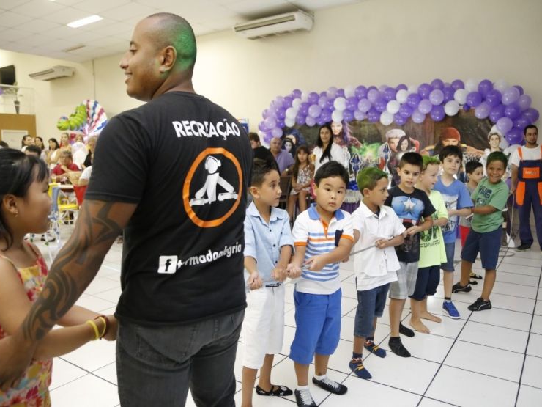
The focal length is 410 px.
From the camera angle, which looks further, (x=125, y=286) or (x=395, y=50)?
(x=395, y=50)

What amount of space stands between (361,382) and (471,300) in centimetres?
182

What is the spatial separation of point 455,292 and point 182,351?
3413 millimetres

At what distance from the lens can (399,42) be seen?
6540 millimetres

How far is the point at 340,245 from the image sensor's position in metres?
2.02

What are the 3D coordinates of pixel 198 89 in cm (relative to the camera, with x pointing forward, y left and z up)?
(914, 161, 254)

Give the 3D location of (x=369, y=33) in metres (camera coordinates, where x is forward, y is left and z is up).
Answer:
(6.80, -1.64, 2.82)

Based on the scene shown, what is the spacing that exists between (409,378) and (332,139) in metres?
4.28

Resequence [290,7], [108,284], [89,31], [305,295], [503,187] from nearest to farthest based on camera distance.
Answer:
[305,295]
[503,187]
[108,284]
[290,7]
[89,31]

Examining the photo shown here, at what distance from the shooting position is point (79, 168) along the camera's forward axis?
6.18m

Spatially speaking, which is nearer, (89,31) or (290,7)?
(290,7)

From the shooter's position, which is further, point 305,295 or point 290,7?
point 290,7

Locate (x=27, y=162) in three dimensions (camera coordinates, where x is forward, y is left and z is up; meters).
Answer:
(1.11, 0.66, 0.11)

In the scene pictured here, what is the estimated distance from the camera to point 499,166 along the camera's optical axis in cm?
329

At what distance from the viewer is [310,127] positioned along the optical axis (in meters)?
7.23

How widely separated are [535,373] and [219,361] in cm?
217

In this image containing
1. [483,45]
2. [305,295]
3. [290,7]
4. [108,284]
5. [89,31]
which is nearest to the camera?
[305,295]

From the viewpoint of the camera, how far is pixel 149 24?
101cm

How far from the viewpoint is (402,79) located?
21.4ft

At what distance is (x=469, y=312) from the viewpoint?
3.31 metres

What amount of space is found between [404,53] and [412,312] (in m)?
4.83

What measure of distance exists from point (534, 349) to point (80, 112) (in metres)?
10.7

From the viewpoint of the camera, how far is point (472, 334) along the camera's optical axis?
290 cm
